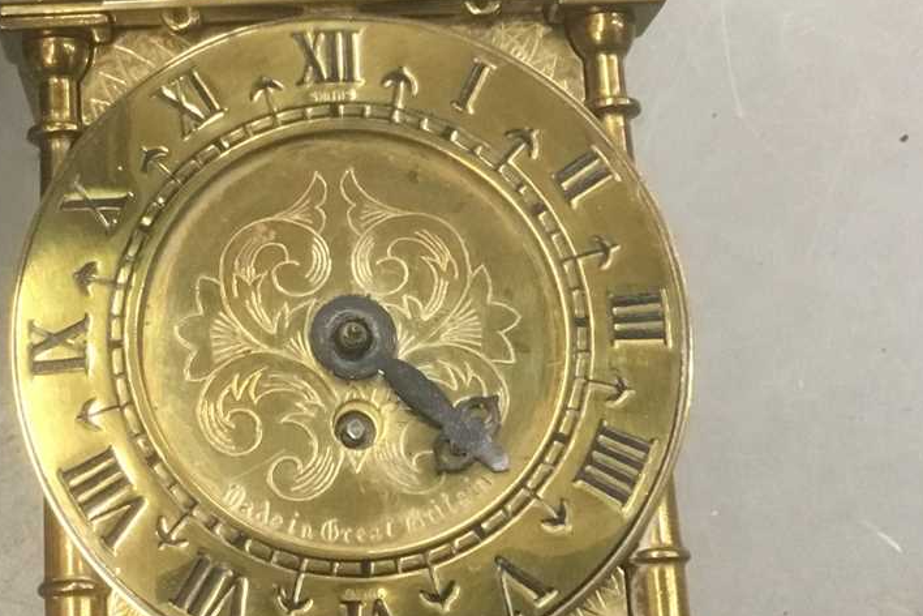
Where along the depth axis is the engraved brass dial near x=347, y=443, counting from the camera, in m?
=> Roughly 0.38m.
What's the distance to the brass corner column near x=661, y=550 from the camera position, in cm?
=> Roughly 38cm.
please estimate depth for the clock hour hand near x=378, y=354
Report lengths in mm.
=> Roughly 379mm.
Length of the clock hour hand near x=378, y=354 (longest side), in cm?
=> Roughly 4cm.
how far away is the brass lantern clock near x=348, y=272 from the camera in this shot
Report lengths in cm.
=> Roughly 39cm.
